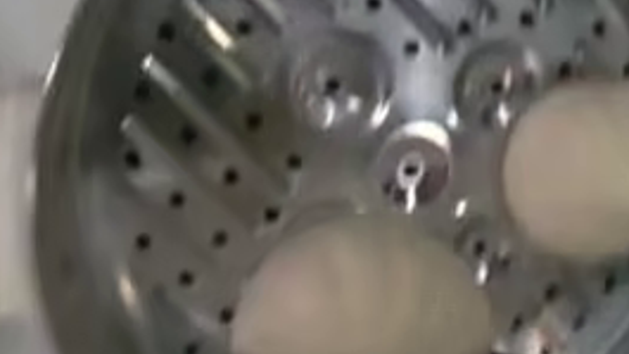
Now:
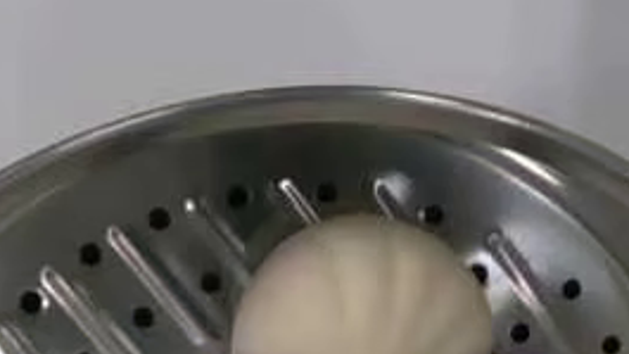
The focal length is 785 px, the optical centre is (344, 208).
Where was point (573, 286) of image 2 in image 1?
out of view
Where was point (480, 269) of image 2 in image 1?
out of view
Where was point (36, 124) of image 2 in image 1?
out of view
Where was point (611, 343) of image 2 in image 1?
out of view
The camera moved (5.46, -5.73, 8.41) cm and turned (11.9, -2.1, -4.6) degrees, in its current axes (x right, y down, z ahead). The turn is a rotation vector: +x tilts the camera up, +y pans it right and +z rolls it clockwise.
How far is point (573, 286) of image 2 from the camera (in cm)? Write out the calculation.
Same point in image 1: out of view, so can't triangulate
Estimated depth ≈ 26.8 cm
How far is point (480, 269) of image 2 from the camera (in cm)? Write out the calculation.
Same point in image 1: out of view, so can't triangulate
Estimated depth ≈ 26.1 cm
